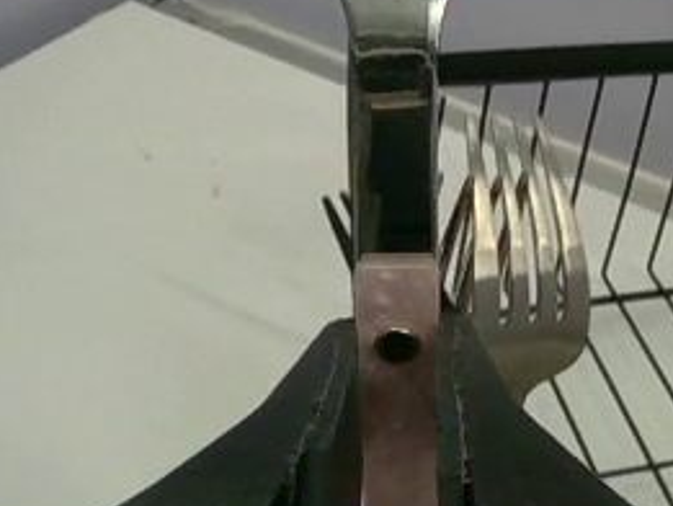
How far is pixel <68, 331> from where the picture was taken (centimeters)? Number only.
48.6

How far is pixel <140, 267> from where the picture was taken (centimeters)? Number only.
52.1

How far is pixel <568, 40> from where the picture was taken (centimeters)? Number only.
58.7

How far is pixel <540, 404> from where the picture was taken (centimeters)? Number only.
45.3

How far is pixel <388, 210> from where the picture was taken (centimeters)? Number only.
14.3

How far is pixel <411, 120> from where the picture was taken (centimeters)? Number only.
14.0

